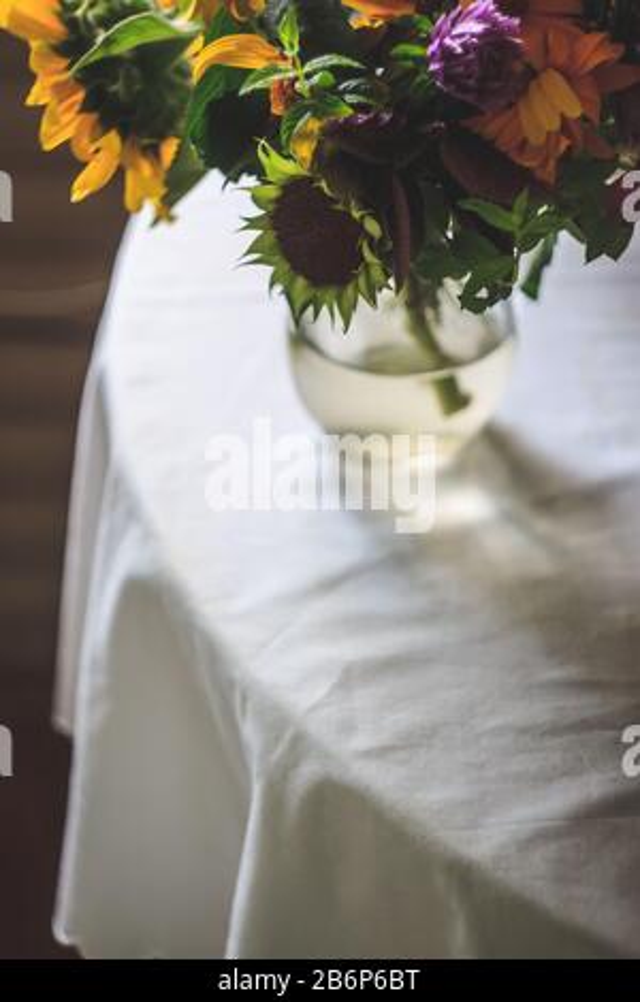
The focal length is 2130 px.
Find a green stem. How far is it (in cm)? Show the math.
Location: (434, 348)
Opposite edges: (408, 280), (457, 412)
Span in pixels = √((457 − 408)² + (412 − 280)²) = 141 px
True span ≈ 9.8 cm
Distance from the camera = focal length × true span ÷ span in pixels = 2130 × 9.8 ÷ 141 = 148.0 cm
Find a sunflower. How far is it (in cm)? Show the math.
Location: (314, 241)
Opposite edges: (261, 148), (372, 305)
Span in pixels = √((372 − 261)² + (305 − 148)²) = 192 px
True span ≈ 11.6 cm
Distance from the camera = focal length × true span ÷ span in pixels = 2130 × 11.6 ÷ 192 = 128.7 cm
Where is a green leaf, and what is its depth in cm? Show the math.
Location: (137, 37)
Opposite edges: (75, 62), (193, 26)
Span in pixels = √((193 − 75)² + (62 − 26)²) = 123 px
True span ≈ 7.6 cm
Distance from the camera = focal length × true span ÷ span in pixels = 2130 × 7.6 ÷ 123 = 131.6 cm
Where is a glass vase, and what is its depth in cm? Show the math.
Location: (406, 369)
Opposite edges: (293, 372), (510, 367)
Span in pixels = √((510 − 293)² + (372 − 367)²) = 217 px
True span ≈ 15.2 cm
Distance from the camera = focal length × true span ÷ span in pixels = 2130 × 15.2 ÷ 217 = 149.2 cm
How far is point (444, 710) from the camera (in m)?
1.413
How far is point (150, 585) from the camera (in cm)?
153.3
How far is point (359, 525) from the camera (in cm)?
151.7
